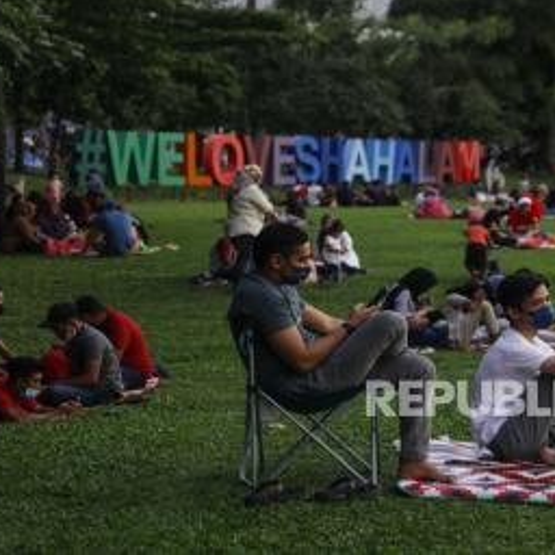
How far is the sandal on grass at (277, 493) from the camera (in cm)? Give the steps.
Opposite edges: (243, 500), (303, 488)
Real size ≈ 29.3 cm
Size in the image = sqrt((303 - 243)^2 + (500 - 488)^2) = 61 px
Focal length ≈ 1270 px
Distance from the camera = focal length * real size / size in the image = 1270 * 29.3 / 61 = 610.0 cm
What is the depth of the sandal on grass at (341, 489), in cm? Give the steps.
Opposite edges: (314, 494), (376, 487)
Real size ≈ 29.9 cm
Size in the image = sqrt((376 - 314)^2 + (494 - 487)^2) = 62 px
Distance from the camera = focal length * real size / size in the image = 1270 * 29.9 / 62 = 612.5 cm
